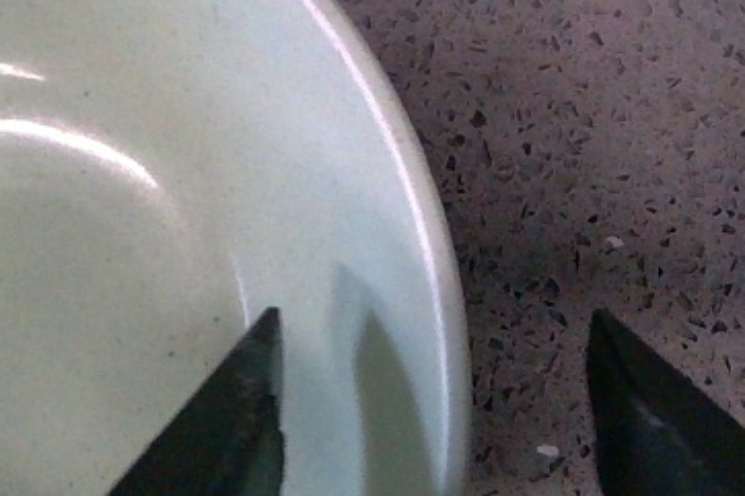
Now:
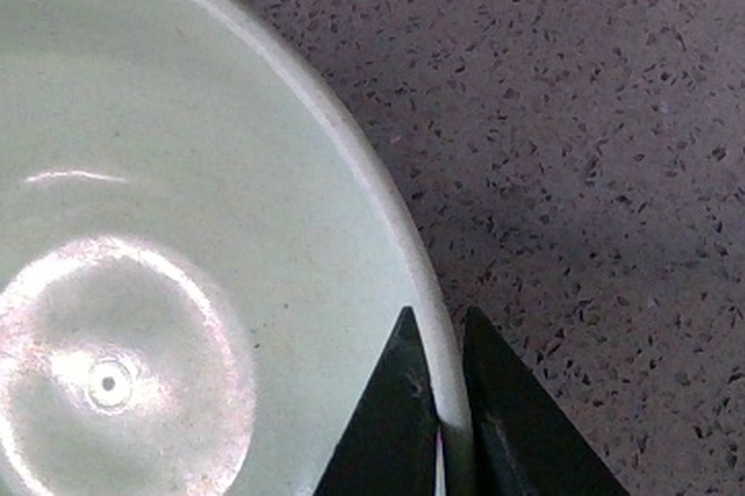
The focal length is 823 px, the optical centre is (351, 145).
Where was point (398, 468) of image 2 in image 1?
on the gripper
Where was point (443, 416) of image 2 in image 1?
on the gripper
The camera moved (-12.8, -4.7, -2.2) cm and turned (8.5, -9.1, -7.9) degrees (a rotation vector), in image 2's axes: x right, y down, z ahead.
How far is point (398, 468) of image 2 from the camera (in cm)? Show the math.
Same point in image 1: it moves with the camera, so can't triangulate
Depth ≈ 7.2 cm
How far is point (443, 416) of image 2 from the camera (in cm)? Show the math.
Same point in image 1: it moves with the camera, so can't triangulate
Depth ≈ 8.2 cm
